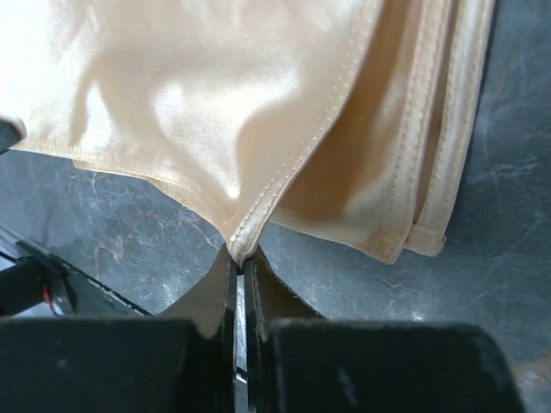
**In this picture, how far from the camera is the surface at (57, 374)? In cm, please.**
I'd say 3.0 cm.

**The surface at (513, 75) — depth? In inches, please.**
That's 3.6 in.

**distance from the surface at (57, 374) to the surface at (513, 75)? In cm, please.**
Estimated: 10.7 cm.

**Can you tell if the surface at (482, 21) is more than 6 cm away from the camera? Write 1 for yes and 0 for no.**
1

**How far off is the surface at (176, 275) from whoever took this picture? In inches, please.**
Approximately 9.5 in.

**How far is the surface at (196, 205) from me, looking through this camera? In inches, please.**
Approximately 7.3 in.

